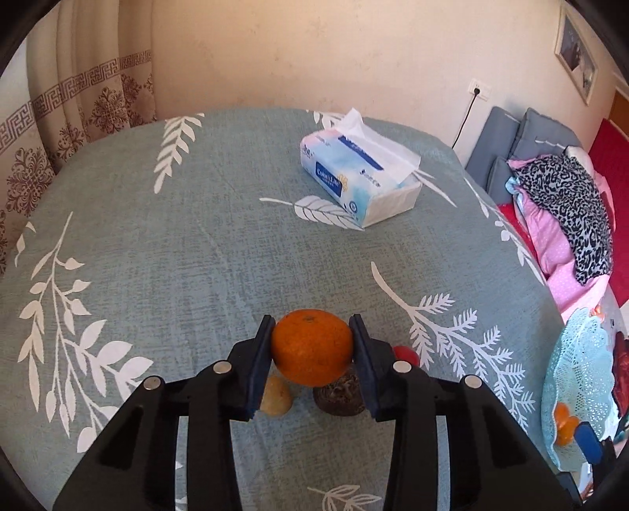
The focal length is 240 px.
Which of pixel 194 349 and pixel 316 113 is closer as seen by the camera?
pixel 194 349

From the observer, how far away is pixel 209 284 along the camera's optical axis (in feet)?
0.610

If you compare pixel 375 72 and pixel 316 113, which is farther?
pixel 375 72

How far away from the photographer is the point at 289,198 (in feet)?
0.837

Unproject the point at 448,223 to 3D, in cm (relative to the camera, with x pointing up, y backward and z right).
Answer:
(4.9, -28.2, 18.0)

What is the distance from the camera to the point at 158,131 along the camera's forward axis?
11.13 inches

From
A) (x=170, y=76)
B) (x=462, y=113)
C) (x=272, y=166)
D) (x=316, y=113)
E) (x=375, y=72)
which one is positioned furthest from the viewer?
(x=462, y=113)

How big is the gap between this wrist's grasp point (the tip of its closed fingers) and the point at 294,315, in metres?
0.023

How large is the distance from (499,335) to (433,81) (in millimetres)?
1183

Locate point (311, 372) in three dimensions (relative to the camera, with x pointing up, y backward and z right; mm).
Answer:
(-49, -97, 0)

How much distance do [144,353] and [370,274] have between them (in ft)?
0.672

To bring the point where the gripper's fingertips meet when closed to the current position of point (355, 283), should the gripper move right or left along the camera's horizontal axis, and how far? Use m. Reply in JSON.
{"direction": "right", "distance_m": 0.039}

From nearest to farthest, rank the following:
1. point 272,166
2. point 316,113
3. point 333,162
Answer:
point 333,162
point 272,166
point 316,113

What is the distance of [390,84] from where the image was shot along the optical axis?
0.827 metres

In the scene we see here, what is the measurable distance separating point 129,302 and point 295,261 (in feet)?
0.502

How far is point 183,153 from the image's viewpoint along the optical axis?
27.1cm

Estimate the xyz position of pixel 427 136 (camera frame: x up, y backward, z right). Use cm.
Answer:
(25.1, -40.7, 23.5)

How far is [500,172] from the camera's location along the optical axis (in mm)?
1023

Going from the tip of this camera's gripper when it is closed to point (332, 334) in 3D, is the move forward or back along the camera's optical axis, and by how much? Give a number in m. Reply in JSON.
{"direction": "back", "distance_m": 0.028}

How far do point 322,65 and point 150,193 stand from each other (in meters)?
0.881

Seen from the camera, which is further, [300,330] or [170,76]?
[170,76]

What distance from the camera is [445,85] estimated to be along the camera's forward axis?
829 millimetres

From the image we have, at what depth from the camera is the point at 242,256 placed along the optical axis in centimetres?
20.6

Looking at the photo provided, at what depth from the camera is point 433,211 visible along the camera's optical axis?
288 millimetres

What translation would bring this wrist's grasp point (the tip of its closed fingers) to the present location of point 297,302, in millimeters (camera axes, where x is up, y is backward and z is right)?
(1, -60, -11)

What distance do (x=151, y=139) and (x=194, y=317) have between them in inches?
11.55

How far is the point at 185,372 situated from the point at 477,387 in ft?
0.568
